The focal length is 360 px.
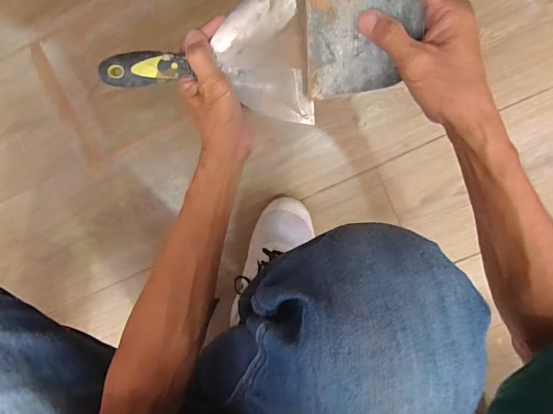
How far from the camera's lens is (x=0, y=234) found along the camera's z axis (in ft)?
1.950

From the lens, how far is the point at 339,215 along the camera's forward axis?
612 millimetres

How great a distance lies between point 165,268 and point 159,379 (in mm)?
98

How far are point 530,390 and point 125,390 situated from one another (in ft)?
1.071

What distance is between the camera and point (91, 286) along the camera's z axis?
0.616 metres

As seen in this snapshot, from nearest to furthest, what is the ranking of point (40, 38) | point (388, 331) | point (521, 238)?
point (388, 331) < point (521, 238) < point (40, 38)

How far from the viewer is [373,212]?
60.8cm

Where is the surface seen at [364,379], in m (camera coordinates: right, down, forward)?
(0.037, 0.075, 0.163)

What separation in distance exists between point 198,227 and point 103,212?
0.321m

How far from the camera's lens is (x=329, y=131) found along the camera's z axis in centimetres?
58.1

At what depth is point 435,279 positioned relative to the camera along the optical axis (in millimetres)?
184

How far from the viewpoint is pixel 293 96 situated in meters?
0.373

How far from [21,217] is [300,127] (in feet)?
1.632

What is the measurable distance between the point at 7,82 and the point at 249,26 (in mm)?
459

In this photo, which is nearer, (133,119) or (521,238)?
(521,238)

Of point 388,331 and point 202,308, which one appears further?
point 202,308

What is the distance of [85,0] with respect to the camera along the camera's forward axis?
0.532 metres

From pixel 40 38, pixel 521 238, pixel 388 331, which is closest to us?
pixel 388 331

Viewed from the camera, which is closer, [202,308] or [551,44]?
[202,308]

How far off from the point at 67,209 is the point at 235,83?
1.335 ft

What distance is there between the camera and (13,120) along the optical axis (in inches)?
22.10

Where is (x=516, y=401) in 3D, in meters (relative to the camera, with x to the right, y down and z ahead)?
(0.184, 0.150, 0.300)

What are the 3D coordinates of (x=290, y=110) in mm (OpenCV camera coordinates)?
(13, -102, 378)
